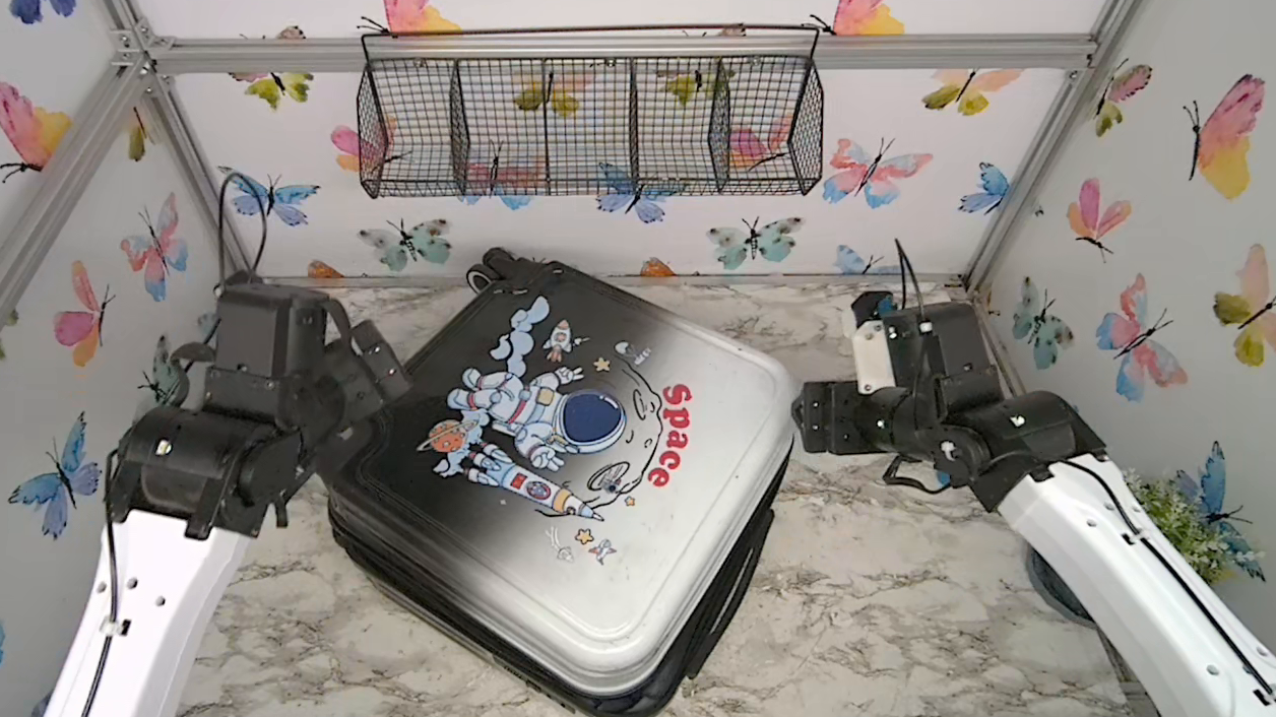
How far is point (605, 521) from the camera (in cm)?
72.0
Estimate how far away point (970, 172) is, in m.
1.12
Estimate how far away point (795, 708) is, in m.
0.83
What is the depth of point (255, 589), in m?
0.92
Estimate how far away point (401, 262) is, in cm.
124.3
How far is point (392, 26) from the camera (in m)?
0.95
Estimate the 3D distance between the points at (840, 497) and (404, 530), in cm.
57.0
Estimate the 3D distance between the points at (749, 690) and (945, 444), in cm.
44.1
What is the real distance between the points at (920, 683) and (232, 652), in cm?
77.0
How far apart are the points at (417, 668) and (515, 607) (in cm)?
24.1
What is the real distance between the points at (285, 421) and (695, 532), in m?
0.39
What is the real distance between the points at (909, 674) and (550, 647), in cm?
44.0
